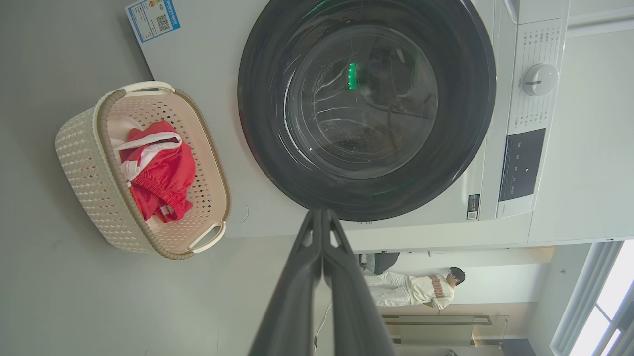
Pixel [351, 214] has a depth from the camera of 50.4cm.
